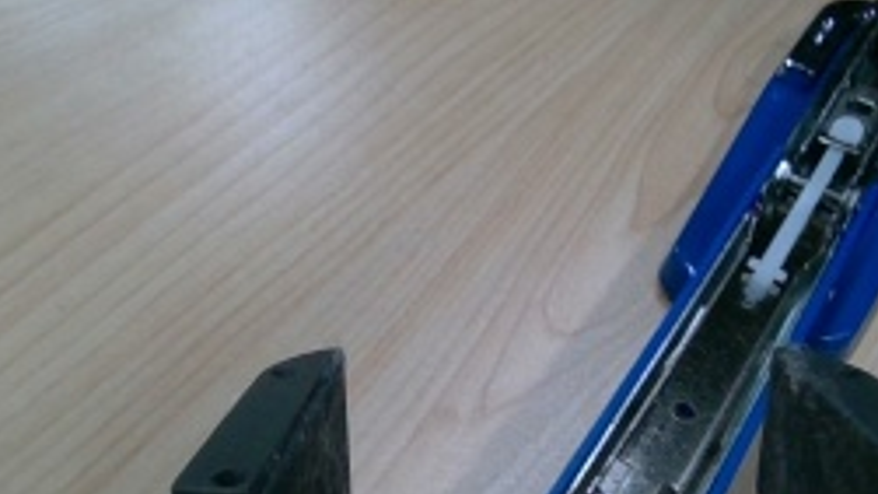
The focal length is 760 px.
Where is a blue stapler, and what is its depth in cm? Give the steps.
Location: (844, 155)
Edges: (694, 216), (867, 316)
Span in the image = √((867 - 694)² + (316 - 216)²) = 200 px
True span ≈ 4.8 cm
Distance from the camera = focal length · true span / span in the image = 760 · 4.8 / 200 = 18.2 cm
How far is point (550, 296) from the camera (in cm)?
19.6
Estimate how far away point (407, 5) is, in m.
0.27
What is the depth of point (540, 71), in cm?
24.5
